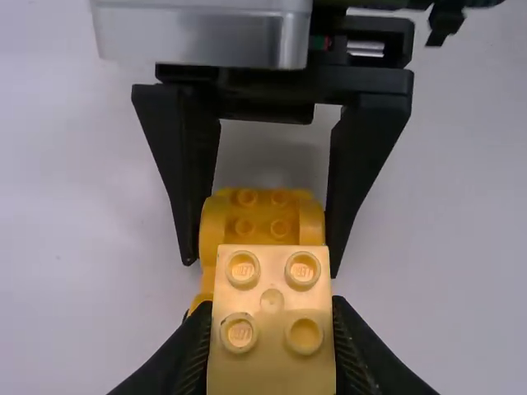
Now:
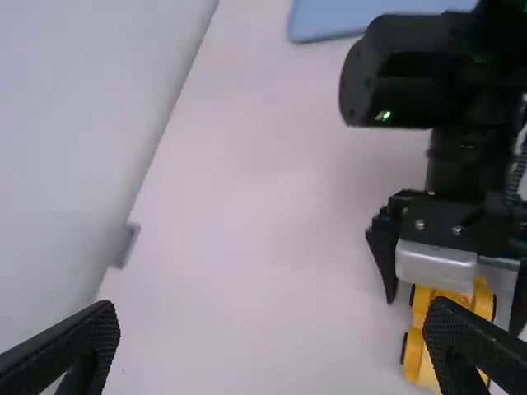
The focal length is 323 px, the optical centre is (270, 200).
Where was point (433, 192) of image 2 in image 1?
out of view
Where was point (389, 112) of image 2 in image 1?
moved
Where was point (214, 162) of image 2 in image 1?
out of view
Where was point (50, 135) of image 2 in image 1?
out of view
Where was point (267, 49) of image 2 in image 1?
out of view
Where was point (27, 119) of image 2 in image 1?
out of view
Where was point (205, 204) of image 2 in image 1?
out of view
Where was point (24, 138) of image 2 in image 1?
out of view
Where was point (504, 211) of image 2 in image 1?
moved
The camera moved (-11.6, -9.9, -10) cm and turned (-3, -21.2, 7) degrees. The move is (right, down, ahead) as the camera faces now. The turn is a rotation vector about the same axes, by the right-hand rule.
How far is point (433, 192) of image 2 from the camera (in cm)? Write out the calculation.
Same point in image 1: out of view, so can't triangulate
Estimated depth ≈ 23.7 cm
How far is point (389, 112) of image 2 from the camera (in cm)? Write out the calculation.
Same point in image 1: it moved, so can't triangulate
Estimated depth ≈ 20.3 cm
